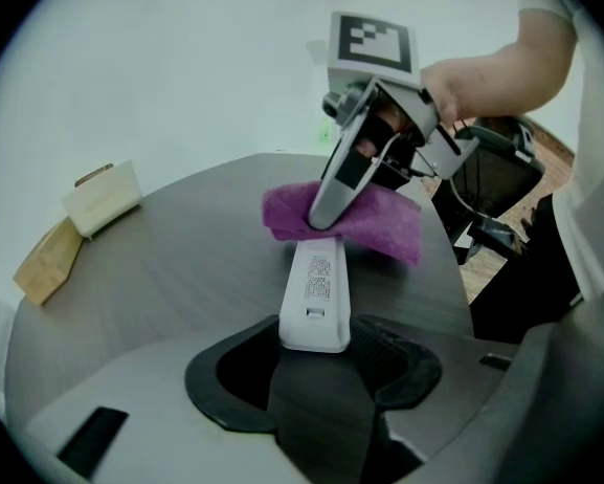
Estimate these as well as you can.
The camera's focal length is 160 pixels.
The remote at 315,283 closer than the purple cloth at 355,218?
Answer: yes
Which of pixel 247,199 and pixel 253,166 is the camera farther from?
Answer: That would be pixel 253,166.
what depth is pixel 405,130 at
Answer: It's roughly 9.1 centimeters from the lens.
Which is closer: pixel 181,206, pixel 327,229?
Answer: Pretty sure it's pixel 327,229.
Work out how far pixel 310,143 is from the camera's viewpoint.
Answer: About 111.8 centimeters from the camera.
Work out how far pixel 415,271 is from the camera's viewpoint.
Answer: It's roughly 14.4 centimeters from the lens.
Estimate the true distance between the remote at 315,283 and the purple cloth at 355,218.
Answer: approx 7.2 centimeters
